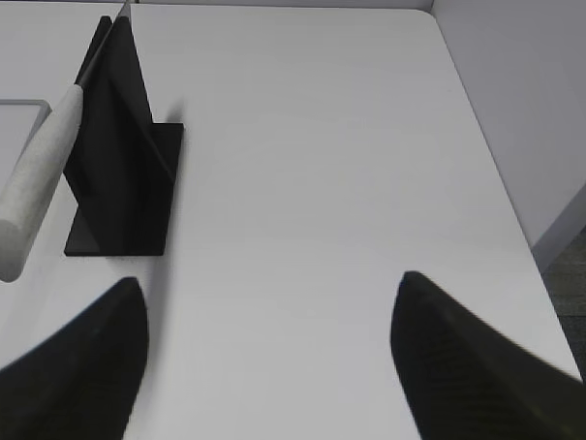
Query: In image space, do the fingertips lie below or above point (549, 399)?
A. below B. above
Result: B
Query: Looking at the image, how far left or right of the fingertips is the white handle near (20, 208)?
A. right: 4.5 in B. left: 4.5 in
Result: B
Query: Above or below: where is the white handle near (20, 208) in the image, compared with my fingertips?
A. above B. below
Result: A
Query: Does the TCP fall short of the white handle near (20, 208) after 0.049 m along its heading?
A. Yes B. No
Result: A
